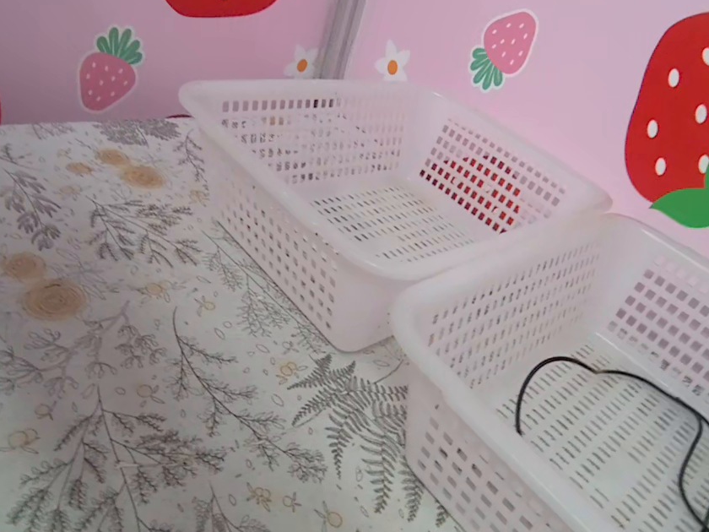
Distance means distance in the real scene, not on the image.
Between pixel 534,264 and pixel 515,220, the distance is 21.3 cm.
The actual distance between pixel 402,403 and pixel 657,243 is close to 27.9 cm.
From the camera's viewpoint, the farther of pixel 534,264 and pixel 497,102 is pixel 497,102.
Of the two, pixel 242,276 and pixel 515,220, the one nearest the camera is pixel 242,276.
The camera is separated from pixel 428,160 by 68.3 cm.
